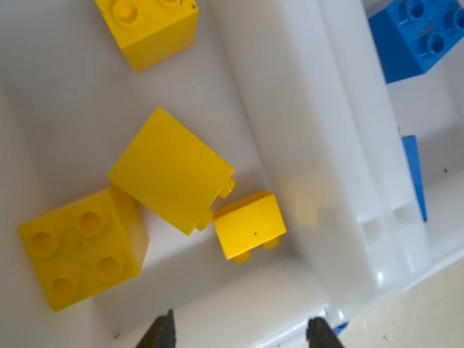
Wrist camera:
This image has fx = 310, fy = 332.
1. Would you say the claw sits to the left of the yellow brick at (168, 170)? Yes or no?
No.
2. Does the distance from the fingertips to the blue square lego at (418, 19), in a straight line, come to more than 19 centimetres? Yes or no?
No.
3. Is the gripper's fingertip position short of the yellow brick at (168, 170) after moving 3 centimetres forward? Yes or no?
Yes.
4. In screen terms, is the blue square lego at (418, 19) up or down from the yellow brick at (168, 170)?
Up.
